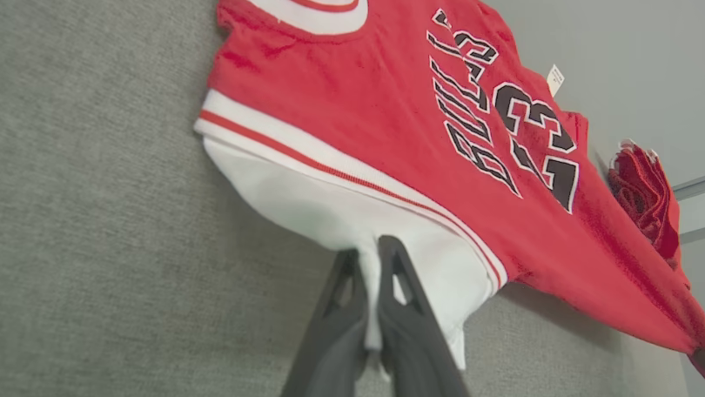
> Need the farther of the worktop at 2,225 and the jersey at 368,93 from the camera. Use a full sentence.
Between the worktop at 2,225 and the jersey at 368,93, the object deeper in the scene is the jersey.
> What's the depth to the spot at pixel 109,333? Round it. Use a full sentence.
The camera's distance to the spot at pixel 109,333 comes out to 5 inches.
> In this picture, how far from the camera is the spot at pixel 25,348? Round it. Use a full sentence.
From the viewpoint of this photo, the spot at pixel 25,348 is 5 inches away.
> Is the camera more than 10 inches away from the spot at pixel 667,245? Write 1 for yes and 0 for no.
1
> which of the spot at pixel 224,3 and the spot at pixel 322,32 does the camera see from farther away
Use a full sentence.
Measured from the camera, the farther of the spot at pixel 224,3 and the spot at pixel 322,32 is the spot at pixel 322,32.
